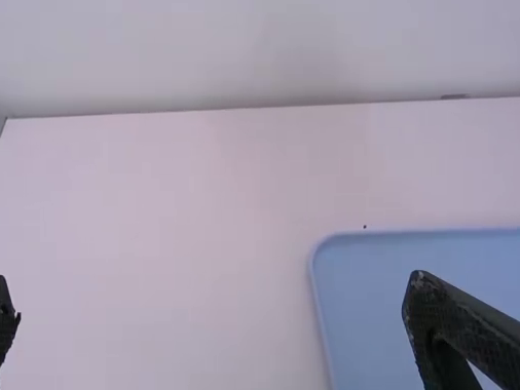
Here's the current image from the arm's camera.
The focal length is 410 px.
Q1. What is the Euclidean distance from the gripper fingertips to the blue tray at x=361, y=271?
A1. The distance from the fingertips to the blue tray is 0.293 meters.

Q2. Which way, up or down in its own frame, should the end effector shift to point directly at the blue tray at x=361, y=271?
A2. In the gripper's frame, pointing straight at the blue tray at x=361, y=271 requires the gripper to move down.

